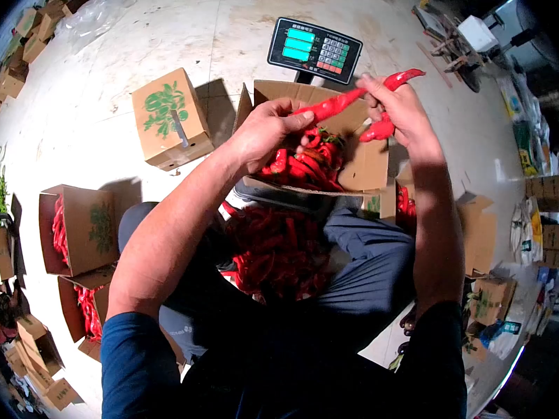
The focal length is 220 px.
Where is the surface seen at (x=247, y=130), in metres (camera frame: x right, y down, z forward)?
(-0.039, -0.097, 0.250)

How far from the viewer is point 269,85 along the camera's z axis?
0.398m

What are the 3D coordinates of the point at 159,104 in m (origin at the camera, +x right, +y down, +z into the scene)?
(-0.386, -0.344, 0.554)

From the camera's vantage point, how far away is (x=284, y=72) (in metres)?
0.754

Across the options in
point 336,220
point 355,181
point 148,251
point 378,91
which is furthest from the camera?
point 336,220

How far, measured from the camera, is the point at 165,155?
581mm

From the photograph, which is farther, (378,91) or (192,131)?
(192,131)

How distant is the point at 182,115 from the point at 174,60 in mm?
475

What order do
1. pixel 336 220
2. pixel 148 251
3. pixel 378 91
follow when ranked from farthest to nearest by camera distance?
pixel 336 220
pixel 378 91
pixel 148 251

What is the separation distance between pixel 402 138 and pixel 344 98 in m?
0.106

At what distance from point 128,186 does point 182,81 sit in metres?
0.457

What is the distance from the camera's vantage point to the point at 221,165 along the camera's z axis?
25.0 cm

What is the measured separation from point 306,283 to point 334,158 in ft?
1.388

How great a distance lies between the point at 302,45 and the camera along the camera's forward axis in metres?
0.443

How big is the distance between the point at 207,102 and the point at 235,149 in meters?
0.670

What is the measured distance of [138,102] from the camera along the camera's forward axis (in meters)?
0.539

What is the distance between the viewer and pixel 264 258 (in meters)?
0.666

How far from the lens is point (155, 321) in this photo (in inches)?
8.63

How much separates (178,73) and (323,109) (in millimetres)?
572

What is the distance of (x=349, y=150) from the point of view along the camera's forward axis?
1.848 ft

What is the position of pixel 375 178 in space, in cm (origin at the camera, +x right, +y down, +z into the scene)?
(21.7, -7.1, 44.8)

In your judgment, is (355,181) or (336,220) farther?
(336,220)

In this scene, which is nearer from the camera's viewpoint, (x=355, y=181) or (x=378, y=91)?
(x=378, y=91)
